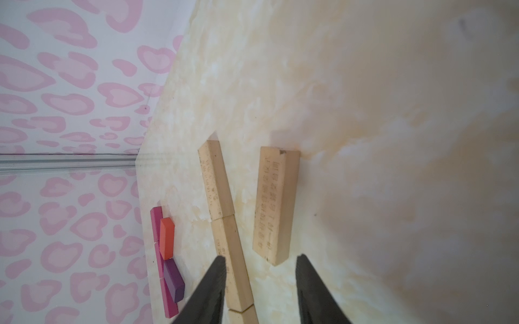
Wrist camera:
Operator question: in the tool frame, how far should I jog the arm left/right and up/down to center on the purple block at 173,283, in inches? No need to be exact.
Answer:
5in left; 8in down
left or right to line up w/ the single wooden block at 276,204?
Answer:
Right
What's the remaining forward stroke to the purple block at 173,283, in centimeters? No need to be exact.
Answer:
11cm
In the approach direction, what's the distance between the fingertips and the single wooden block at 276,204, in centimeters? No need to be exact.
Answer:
3cm
